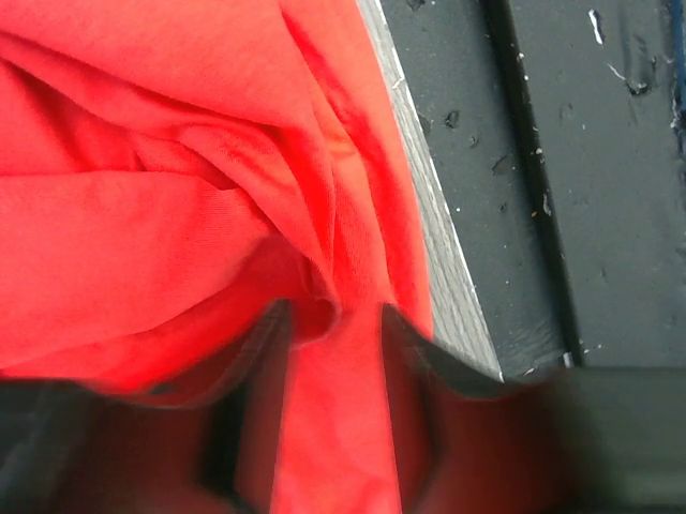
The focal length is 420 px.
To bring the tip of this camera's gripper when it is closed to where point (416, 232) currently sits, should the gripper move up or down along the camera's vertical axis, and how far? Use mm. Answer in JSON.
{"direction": "up", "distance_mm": 29}

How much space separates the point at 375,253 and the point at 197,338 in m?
0.079

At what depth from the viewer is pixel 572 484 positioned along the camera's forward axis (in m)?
0.029

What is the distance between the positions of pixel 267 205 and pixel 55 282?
0.248ft

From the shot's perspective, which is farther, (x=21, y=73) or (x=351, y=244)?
(x=351, y=244)

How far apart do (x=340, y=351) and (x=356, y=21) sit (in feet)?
0.387

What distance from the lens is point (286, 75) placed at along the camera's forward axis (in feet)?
0.389

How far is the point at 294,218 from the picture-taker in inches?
5.17

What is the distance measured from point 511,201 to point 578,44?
0.064 m

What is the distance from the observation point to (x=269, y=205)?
130 mm

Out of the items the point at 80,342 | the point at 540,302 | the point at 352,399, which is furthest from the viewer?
the point at 540,302

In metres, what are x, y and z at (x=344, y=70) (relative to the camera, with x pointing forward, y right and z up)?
(0.139, 0.000, 0.063)

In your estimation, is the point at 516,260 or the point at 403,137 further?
the point at 516,260

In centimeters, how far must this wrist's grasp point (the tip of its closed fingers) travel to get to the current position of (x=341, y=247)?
2.2

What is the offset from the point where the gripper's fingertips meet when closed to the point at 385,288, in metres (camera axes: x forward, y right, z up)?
(0.017, 0.020, 0.007)

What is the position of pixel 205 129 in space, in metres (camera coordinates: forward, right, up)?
(0.123, -0.041, 0.038)

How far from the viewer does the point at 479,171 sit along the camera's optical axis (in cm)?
17.8

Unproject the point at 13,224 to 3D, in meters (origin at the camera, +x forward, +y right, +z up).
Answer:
(0.125, -0.099, 0.011)

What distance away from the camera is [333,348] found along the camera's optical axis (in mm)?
164

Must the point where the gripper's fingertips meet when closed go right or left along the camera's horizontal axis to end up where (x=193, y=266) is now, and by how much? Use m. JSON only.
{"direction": "left", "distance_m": 0.048}

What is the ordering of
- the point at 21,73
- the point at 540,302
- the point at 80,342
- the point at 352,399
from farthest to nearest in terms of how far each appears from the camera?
1. the point at 540,302
2. the point at 352,399
3. the point at 80,342
4. the point at 21,73

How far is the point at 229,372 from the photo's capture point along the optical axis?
0.083m

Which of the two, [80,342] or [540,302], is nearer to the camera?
[80,342]

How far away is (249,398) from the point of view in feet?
0.216

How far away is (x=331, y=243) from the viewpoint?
0.145 m

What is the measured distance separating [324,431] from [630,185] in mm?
172
